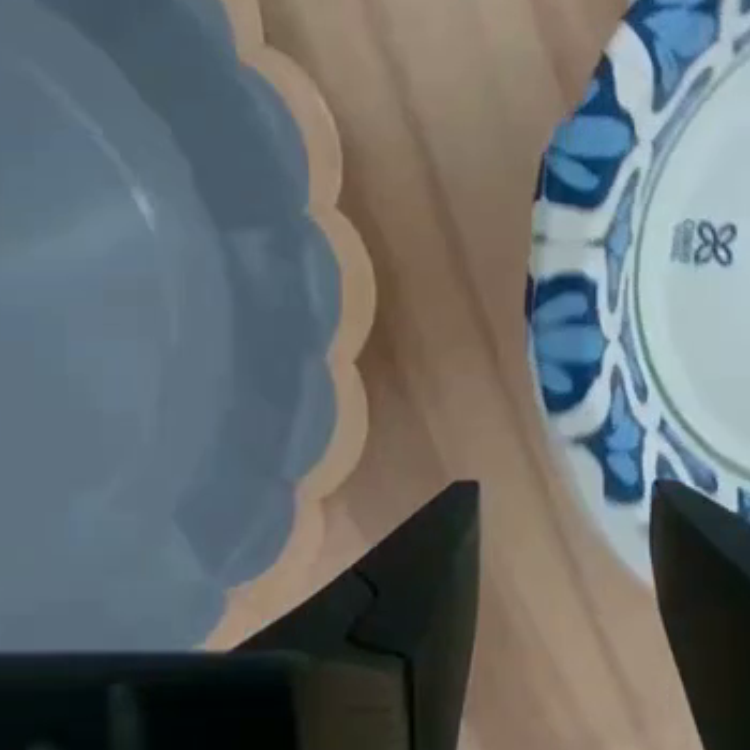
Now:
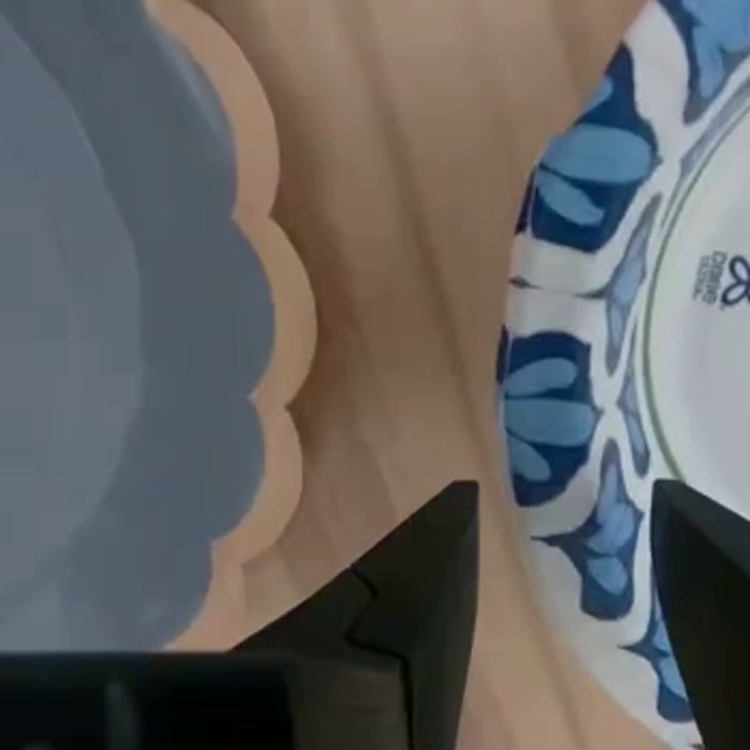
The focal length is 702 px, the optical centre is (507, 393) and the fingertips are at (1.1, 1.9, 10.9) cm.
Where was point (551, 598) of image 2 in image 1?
[578, 485]
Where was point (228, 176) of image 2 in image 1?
[300, 182]
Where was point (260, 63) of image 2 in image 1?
[327, 96]
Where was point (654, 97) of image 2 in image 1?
[630, 91]
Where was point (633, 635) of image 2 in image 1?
[645, 517]
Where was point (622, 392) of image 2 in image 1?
[622, 332]
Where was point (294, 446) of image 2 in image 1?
[361, 393]
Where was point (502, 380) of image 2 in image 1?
[530, 315]
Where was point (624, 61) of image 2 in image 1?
[606, 65]
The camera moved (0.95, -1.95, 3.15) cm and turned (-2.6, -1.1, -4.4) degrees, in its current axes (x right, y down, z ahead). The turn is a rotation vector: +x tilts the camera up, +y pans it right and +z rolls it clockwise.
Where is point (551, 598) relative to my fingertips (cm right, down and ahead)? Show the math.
Match in image 1: (578, 485)
Lens distortion: small
Corrected for the turn = (578, 485) rotated by (2.6, 1.1, 4.4) degrees = (585, 459)
Disparity in y = 459 - 598 = -139 px
Pixels from centre = 459 - 393 = 66 px
Depth = (focal length · move down - pixels from centre · move ahead) / disparity = (702 · (-1.95) - 66 · 3.15) / (-139) = (-1368.9 - 207.9) / (-139) = -1576.8 / (-139) = 11.3 cm
Right of the camera = (x - centre x) · depth / focal length = (551 - 507) · 11.3 / 702 = 0.7 cm
Down from the camera = (y - centre y) · depth / focal length = (598 - 393) · 11.3 / 702 = 3.3 cm
From the fingertips = (right, down, depth) - fingertips = (0.7, 3.3, 11.3) - (1.1, 1.9, 10.9) = (-0.4, 1.4, 0.4) cm
Would closing now pinch that exact spot? maybe
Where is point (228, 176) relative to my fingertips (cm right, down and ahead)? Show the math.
Match in image 1: (300, 182)
Lens distortion: small
Corrected for the turn = (300, 182) rotated by (2.6, 1.1, 4.4) degrees = (330, 133)
Disparity in x = 330 - 228 = 102 px
Pixels from centre = 330 - 507 = -177 px
Depth = (focal length · move right - pixels from centre · move ahead) / disparity = (702 · 0.95 - (-177) · 3.15) / 102 = (666.9 - (-557.55)) / 102 = 1224.45 / 102 = 12.0 cm
Right of the camera = (x - centre x) · depth / focal length = (228 - 507) · 12.0 / 702 = -4.8 cm
Down from the camera = (y - centre y) · depth / focal length = (176 - 393) · 12.0 / 702 = -3.7 cm
From the fingertips = (right, down, depth) - fingertips = (-4.8, -3.7, 12.0) - (1.1, 1.9, 10.9) = (-5.9, -5.6, 1.1) cm
Would closing now pinch that exact spot? no
